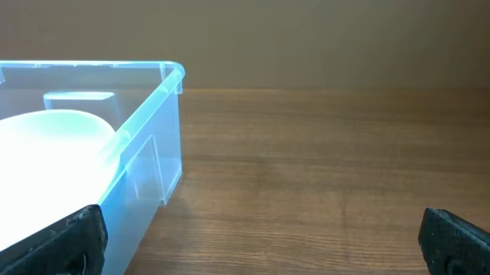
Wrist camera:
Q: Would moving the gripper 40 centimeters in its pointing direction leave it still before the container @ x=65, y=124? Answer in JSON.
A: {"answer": false}
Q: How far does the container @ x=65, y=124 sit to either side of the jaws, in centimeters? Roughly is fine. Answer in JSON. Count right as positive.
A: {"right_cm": -22}
